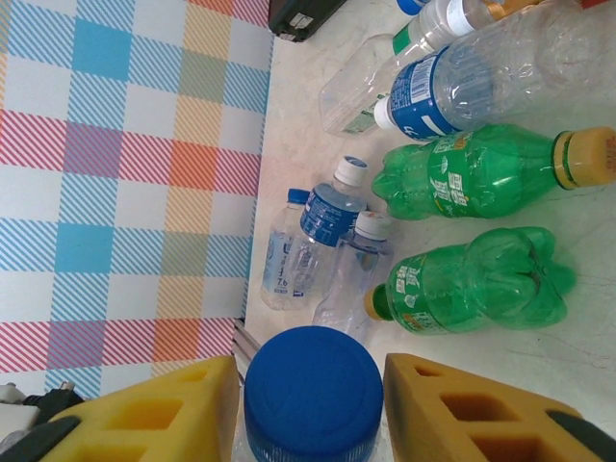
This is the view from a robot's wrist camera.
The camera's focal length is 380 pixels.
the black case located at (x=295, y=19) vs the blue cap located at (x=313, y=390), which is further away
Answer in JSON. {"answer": "black case"}
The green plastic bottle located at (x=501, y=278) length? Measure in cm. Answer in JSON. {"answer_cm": 14.4}
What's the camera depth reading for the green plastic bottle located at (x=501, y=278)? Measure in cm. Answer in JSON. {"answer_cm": 21.2}
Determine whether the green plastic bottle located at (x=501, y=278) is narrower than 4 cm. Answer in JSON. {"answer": false}
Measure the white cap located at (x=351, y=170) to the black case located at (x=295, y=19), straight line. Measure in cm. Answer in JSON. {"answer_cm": 28.4}
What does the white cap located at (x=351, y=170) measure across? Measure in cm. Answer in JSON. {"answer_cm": 2.9}
